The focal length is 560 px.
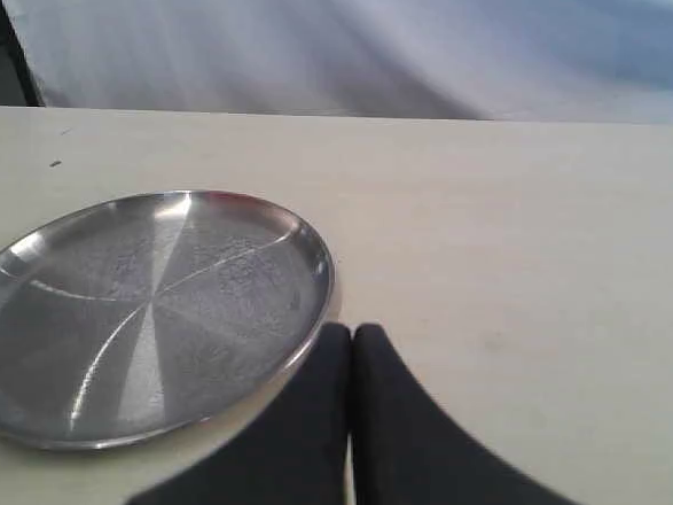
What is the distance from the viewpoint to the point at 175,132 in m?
0.663

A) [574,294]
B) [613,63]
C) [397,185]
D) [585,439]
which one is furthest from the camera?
[613,63]

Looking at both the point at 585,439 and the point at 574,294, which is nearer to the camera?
the point at 585,439

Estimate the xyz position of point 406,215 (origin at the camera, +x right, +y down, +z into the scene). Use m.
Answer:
(0.063, -0.034, 0.508)

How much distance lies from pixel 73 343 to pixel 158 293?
6.5 centimetres

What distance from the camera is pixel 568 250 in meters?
0.461

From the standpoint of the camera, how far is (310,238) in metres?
0.448

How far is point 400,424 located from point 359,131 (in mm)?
601

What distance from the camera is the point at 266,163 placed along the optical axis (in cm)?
59.5

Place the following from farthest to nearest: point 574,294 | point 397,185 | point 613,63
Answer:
point 613,63, point 397,185, point 574,294

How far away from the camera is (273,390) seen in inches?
13.99

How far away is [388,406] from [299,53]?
32.98 inches

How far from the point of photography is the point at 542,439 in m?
0.324

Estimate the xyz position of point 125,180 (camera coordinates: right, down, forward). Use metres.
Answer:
(-0.213, -0.073, 0.570)

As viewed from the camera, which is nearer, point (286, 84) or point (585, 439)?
point (585, 439)

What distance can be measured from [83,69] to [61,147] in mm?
378

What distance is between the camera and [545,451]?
0.317 metres

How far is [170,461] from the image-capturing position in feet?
1.040

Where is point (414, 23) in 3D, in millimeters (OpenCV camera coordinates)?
(114, -335, 813)

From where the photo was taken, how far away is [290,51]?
2.793 ft

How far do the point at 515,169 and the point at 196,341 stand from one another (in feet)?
1.191

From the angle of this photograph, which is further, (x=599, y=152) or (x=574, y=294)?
(x=599, y=152)
